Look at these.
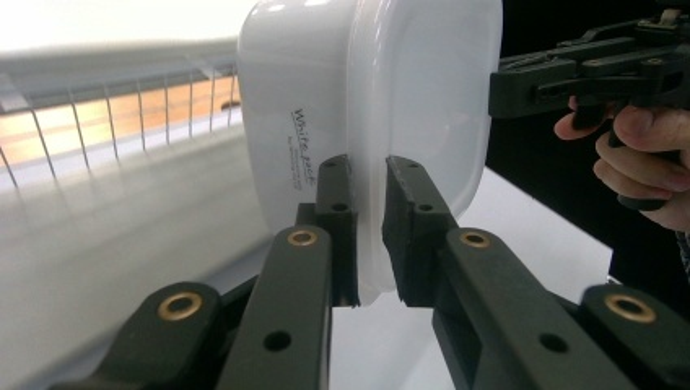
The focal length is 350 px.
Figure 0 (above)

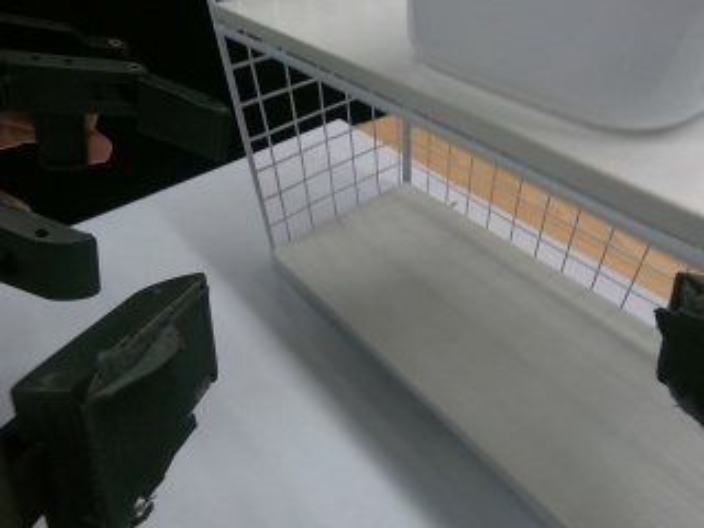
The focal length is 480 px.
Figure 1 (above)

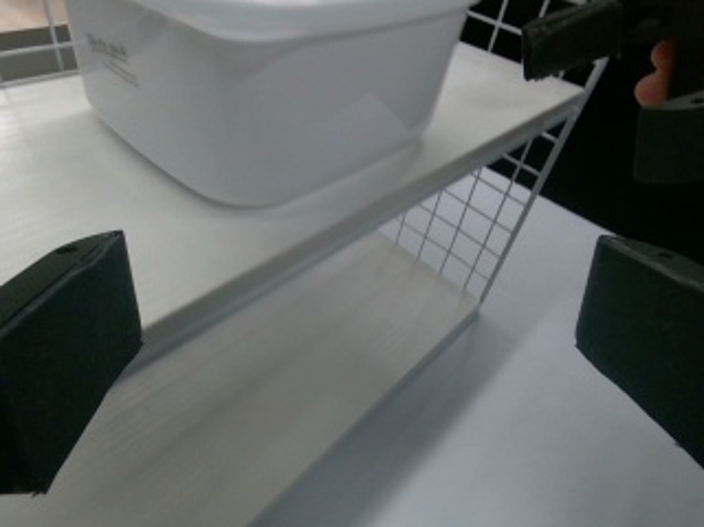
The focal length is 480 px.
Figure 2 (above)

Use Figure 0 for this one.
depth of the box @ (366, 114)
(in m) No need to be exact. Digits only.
0.11
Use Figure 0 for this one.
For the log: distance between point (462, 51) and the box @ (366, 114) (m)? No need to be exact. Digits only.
0.09
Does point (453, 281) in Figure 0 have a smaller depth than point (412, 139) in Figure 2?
Yep.
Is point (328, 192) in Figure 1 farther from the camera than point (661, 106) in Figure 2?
Yep.
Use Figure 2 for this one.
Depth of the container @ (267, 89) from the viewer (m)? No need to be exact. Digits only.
0.13
